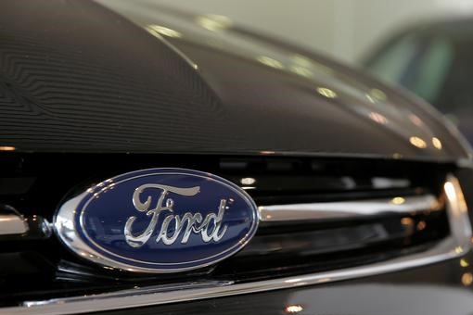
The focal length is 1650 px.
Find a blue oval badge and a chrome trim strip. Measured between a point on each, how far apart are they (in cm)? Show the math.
Blue oval badge: at (158, 220), depth ≈ 133.7 cm
Chrome trim strip: at (347, 209), depth ≈ 147.4 cm
Gap across the image ≈ 15.2 cm
Depth gap = 147.4 - 133.7 = 13.7 cm
Straight-line distance = √(gap across the image² + depth gap²) = √(15.2² + 13.7²) = 20.5 cm
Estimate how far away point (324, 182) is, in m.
1.459
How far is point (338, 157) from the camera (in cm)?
146.9
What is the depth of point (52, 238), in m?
1.300
